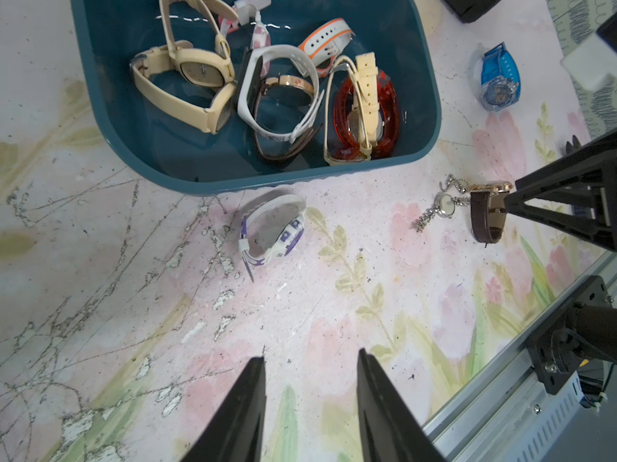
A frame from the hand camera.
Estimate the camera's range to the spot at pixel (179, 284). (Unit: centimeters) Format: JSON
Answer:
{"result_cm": 19.4}
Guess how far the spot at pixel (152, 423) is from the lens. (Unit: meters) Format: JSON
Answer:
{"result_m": 0.180}
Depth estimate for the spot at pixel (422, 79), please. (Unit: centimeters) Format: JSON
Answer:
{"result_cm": 22.6}
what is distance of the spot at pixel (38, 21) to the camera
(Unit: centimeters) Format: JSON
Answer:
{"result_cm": 17.7}
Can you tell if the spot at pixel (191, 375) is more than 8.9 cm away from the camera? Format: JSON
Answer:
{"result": true}
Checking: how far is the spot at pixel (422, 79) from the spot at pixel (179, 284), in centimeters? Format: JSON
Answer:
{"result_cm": 25.7}
